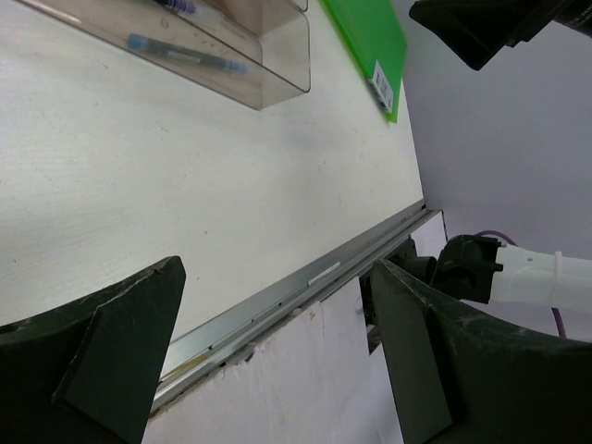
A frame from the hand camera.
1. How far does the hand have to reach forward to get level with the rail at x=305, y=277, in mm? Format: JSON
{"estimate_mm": 129}
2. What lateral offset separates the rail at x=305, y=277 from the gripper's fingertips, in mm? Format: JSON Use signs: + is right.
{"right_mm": 23}
